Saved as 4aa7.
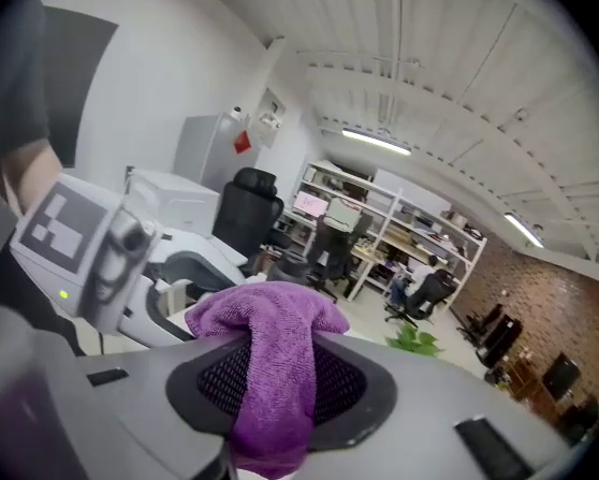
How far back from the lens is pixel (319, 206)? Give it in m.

Roughly 3.02m from the viewpoint.

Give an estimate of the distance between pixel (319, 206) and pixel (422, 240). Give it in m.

It's about 2.13m.

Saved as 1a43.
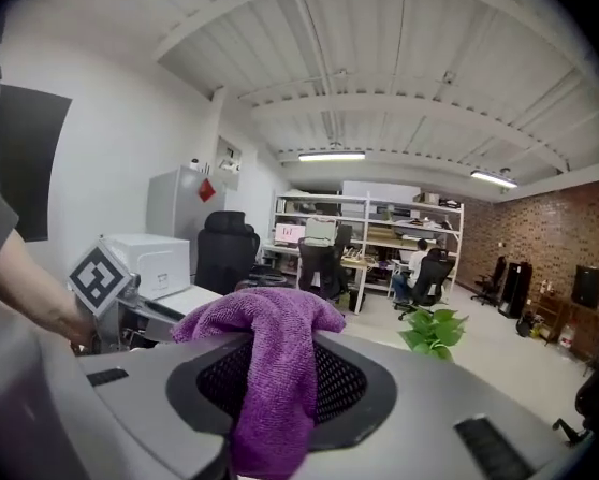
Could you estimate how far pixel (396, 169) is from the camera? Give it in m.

3.20m, roughly.

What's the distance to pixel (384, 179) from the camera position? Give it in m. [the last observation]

Close to 3.41m.

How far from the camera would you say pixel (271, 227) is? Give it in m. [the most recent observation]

Maybe 3.47m.

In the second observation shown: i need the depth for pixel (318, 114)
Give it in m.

Close to 2.14m.

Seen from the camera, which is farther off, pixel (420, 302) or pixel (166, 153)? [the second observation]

Probably pixel (420, 302).

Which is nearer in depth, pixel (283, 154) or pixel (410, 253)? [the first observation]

It looks like pixel (283, 154) is nearer.

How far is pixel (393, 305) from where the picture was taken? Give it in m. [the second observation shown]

Approximately 2.54m.

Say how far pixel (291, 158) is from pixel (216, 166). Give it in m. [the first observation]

Around 1.97m, point to point.

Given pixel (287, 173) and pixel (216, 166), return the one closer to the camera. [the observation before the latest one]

Pixel (216, 166), by the look of it.

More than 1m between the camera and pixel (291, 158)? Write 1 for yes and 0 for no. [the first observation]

1

